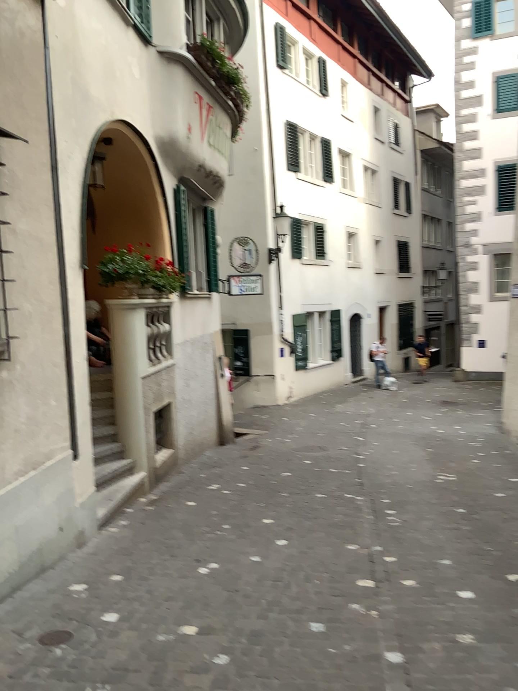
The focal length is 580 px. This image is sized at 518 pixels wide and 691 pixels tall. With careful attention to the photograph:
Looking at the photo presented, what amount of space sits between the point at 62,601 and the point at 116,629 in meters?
0.55

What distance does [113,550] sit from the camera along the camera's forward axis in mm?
4547

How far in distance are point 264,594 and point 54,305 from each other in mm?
2647

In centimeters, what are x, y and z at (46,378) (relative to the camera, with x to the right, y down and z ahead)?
(-162, 26, 437)

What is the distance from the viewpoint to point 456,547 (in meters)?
4.58

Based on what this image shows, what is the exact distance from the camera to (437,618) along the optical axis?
342 cm

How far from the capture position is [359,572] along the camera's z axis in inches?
164

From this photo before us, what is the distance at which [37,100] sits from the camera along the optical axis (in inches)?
165

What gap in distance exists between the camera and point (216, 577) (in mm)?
4039

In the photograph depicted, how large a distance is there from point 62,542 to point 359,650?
2504 mm

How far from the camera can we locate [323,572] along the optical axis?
4.16 meters

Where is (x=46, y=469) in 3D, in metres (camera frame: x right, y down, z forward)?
(-1.59, 0.94, 4.29)

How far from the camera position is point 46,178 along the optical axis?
4.28 meters

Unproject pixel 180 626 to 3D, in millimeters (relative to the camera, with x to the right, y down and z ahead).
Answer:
(-456, 1624, 3314)

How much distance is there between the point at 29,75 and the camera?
413 cm
